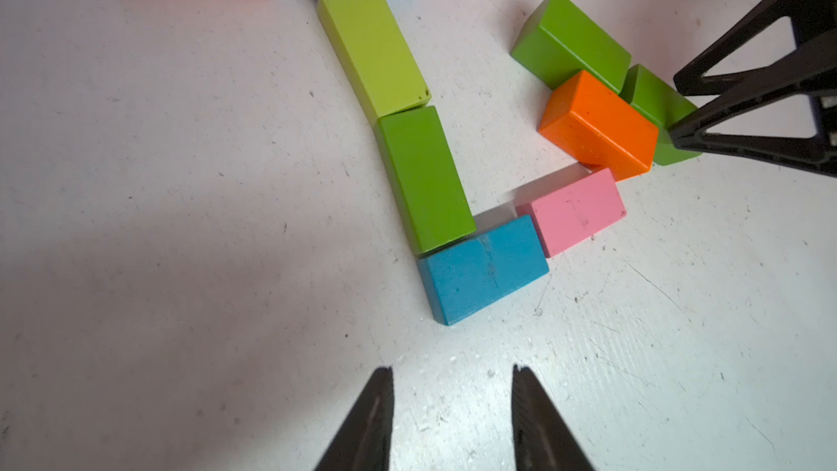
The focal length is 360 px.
**For the next grasp on the small pink rectangular painted block at (577,210), shift left or shift right?**
Right.

**Looking at the image, how far left or right of the fingertips is the lime green oblong block at (562,44)?**
Right by 6.1 centimetres.

**How much does the wrist need to advance for the fingertips to be even with the lime green oblong block at (562,44)?**
About 14.1 centimetres.

**Please tell me the depth of the small pink rectangular painted block at (577,210) as seen from the camera.**
About 19.0 centimetres.

